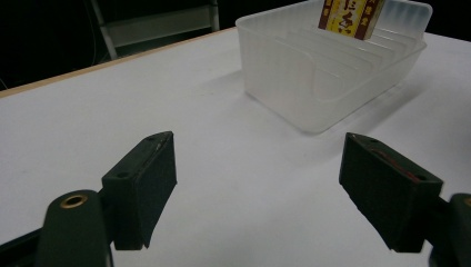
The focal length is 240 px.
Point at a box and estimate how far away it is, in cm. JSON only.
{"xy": [297, 86], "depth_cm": 23.9}
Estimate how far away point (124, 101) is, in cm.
32.5
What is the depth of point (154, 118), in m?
0.298
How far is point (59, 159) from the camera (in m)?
0.251
